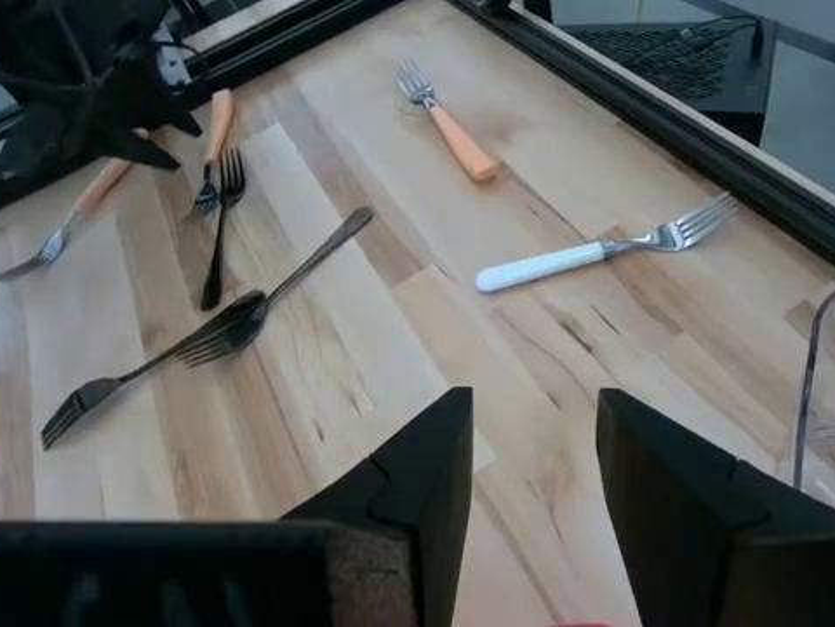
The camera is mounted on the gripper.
what's the forward distance to the white-handled fork near <588, 260> from the fingertips along the gripper's pointing direction
Answer:
about 264 millimeters
How far to the side of the end effector does the white-handled fork near <588, 260> lie?
Answer:
right 59 millimeters
